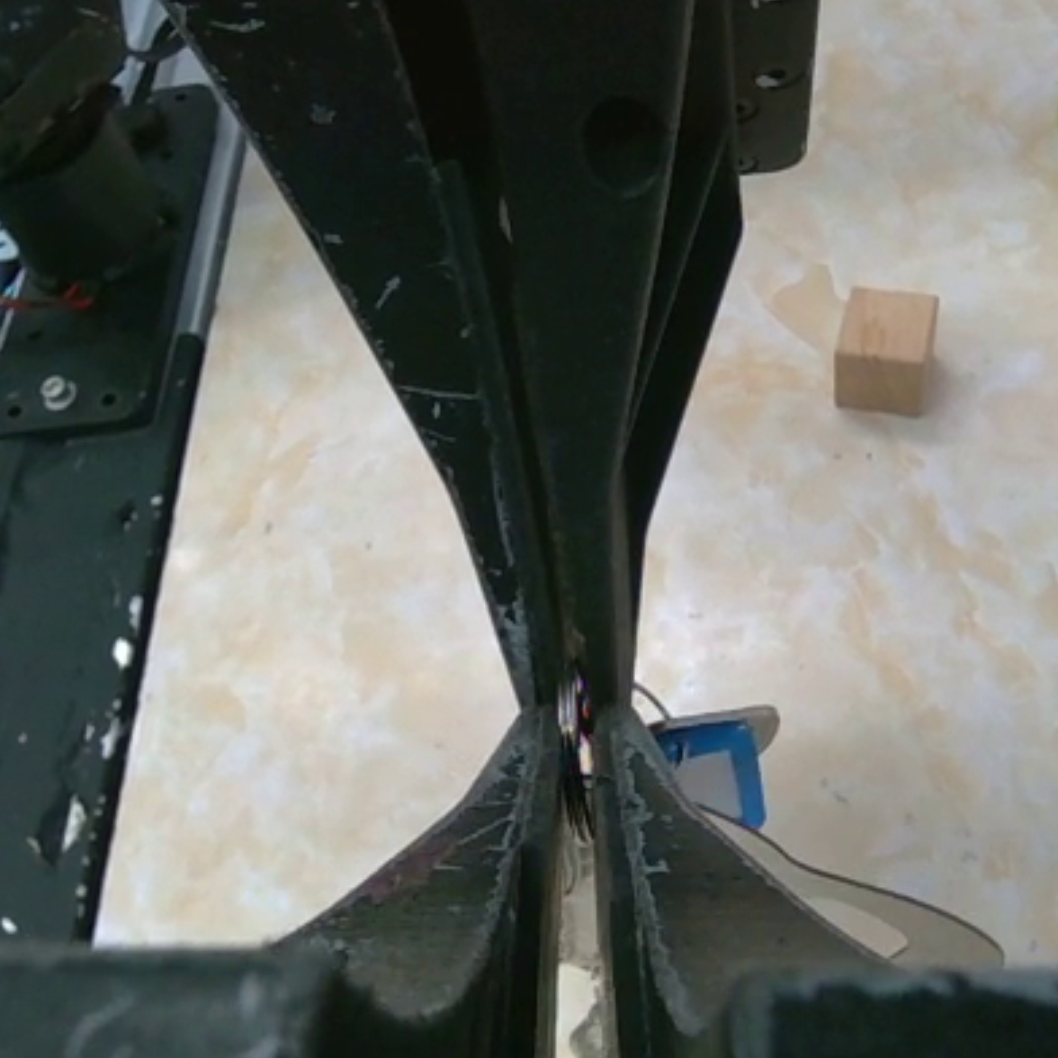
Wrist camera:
If the photo were flipped horizontally, which side would the wooden cube at column 886, row 338 be on, left or right? left
Pulling the wooden cube at column 886, row 338 to centre it in the picture: is the trailing edge its right or left side? right
